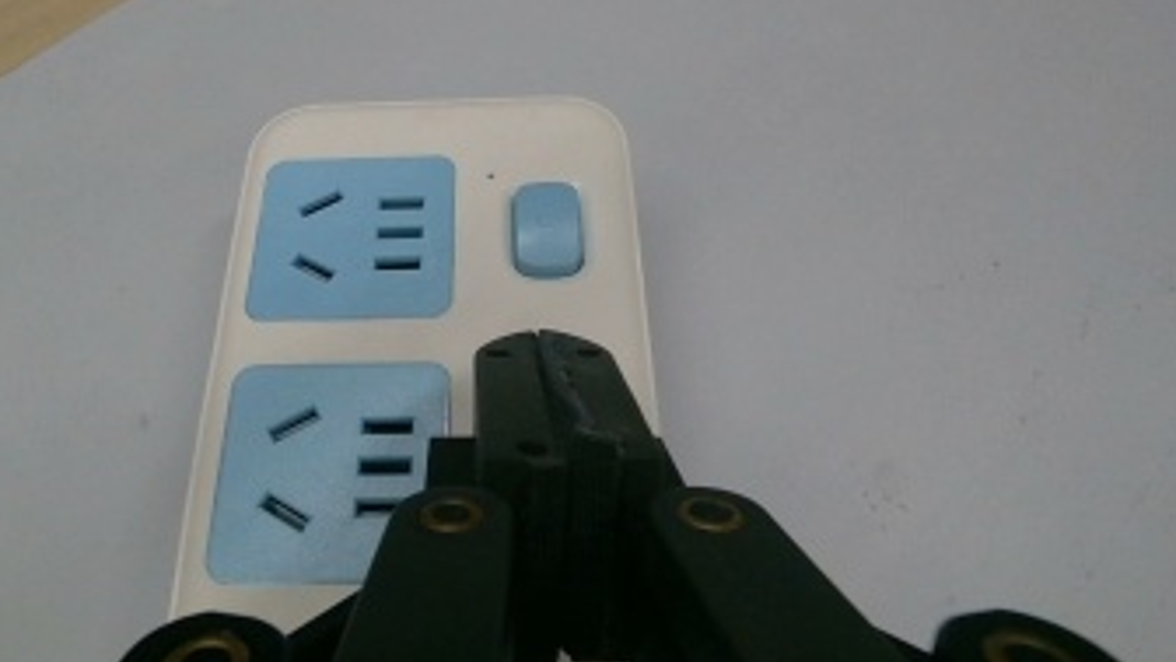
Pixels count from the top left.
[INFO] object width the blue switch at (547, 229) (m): 0.01
